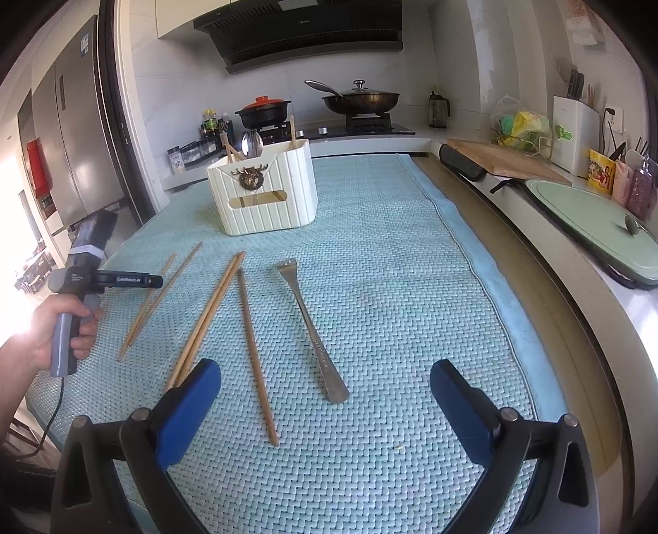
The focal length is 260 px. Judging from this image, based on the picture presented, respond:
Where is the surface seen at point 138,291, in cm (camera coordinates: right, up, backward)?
(-30.6, -3.3, -32.4)

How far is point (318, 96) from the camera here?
1114 millimetres

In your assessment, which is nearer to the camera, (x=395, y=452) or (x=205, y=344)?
(x=395, y=452)

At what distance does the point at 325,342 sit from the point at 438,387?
13.8 cm

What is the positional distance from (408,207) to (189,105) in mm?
1238

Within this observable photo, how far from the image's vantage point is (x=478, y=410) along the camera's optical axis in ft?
0.203

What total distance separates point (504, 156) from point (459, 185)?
140 millimetres

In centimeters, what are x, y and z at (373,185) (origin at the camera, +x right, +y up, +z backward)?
(9.6, 17.8, -52.6)

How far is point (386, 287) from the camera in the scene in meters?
0.263

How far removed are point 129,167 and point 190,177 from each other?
28.6cm

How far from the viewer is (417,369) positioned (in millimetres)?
183

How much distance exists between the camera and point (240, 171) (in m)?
0.340

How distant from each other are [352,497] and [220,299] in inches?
9.53

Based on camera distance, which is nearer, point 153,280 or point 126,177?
point 153,280

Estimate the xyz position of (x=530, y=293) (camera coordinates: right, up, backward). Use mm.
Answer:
(237, -25, -227)

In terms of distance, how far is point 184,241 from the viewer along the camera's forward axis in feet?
1.430

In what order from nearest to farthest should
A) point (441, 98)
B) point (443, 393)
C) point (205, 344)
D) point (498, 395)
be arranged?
point (443, 393), point (498, 395), point (205, 344), point (441, 98)

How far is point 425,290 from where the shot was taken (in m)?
0.253

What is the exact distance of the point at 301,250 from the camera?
1.111 ft

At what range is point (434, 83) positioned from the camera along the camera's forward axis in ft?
3.232

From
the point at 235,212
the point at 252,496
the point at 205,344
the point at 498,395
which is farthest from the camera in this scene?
the point at 235,212

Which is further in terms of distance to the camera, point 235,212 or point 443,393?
point 235,212

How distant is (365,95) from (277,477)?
40.88 inches
